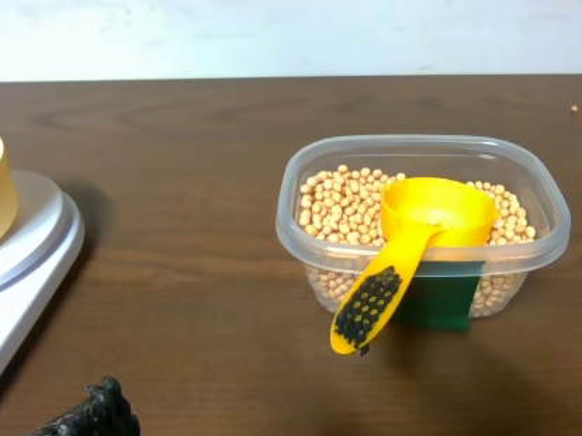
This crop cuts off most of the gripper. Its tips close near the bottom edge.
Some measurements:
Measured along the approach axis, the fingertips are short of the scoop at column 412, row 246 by 0.128 m.
